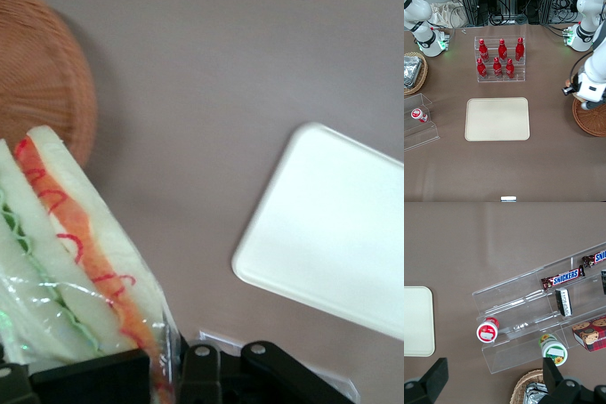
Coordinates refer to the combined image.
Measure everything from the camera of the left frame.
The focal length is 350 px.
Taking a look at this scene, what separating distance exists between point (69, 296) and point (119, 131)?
0.394 m

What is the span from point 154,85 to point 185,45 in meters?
0.066

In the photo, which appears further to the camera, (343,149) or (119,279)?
(343,149)

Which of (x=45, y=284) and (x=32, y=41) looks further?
(x=32, y=41)

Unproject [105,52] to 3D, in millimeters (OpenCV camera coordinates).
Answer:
(-128, -197, 461)

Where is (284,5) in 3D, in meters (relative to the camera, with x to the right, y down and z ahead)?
(0.107, -0.257, 0.450)

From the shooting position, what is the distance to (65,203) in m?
0.140

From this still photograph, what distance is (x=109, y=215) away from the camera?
0.142 meters

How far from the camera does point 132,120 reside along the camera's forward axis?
0.487 m

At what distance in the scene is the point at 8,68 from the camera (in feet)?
1.476

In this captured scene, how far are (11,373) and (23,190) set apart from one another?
7.1cm

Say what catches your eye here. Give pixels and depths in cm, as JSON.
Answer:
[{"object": "sandwich", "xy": [54, 247], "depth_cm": 13.3}]

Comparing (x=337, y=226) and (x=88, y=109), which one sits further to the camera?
(x=337, y=226)

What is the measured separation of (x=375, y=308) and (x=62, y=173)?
0.598 metres

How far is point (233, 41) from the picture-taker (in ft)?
1.512

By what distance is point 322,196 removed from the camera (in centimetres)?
52.4

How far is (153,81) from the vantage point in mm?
473

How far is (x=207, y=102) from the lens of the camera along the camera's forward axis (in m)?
0.483
